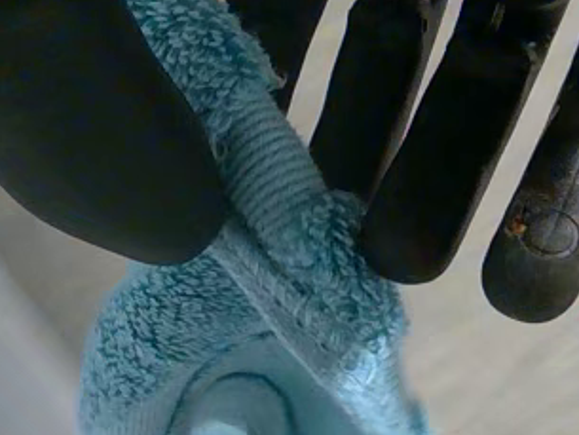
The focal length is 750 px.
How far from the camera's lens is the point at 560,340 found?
1.843 ft

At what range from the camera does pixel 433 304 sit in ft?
1.914

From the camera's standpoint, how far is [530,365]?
1.855ft

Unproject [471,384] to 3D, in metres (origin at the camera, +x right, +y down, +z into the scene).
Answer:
(0.143, 0.131, 0.573)

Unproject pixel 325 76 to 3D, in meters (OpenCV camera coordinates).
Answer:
(0.029, -0.112, 0.616)

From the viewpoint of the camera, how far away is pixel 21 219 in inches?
25.84

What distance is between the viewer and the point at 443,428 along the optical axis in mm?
575

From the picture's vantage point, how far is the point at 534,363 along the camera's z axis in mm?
565

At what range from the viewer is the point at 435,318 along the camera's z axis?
58.2cm

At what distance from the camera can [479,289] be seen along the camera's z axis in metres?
0.578

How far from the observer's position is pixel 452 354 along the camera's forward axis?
578 millimetres

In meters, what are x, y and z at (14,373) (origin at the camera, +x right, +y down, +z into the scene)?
(-0.217, 0.123, 0.582)
